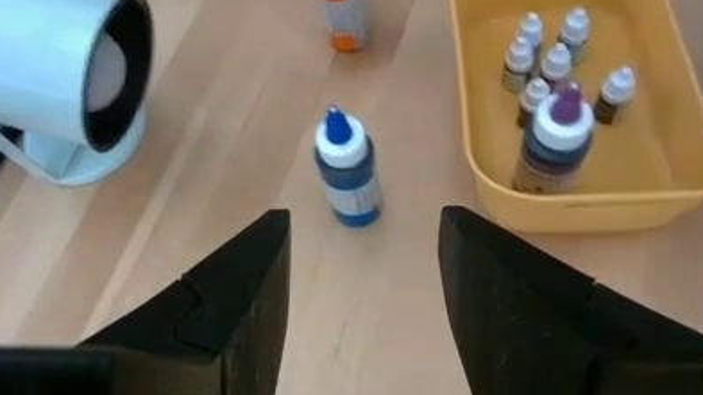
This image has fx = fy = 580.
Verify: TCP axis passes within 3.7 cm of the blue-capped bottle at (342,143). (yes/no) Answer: no
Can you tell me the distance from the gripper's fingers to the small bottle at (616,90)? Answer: Looks like 31.4 cm.
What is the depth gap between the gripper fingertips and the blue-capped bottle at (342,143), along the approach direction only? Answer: Approx. 19.9 cm.
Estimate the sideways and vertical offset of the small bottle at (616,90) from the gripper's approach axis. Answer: To center the small bottle at (616,90) on the tool axis, the gripper moves 18.4 cm to the right and 3.9 cm down.
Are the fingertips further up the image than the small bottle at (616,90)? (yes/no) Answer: No.
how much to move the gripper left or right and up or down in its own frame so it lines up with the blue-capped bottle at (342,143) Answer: Shift 1.1 cm to the right and 5.5 cm down.
